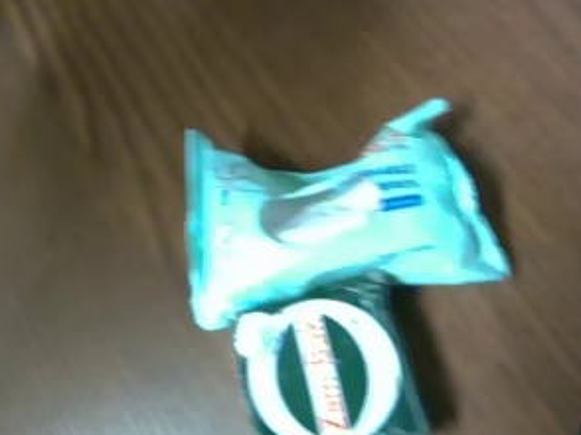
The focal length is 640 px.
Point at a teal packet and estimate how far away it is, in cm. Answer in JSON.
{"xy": [291, 230], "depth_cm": 24.4}
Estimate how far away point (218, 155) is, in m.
0.27
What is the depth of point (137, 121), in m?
0.32
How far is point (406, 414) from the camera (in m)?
0.23
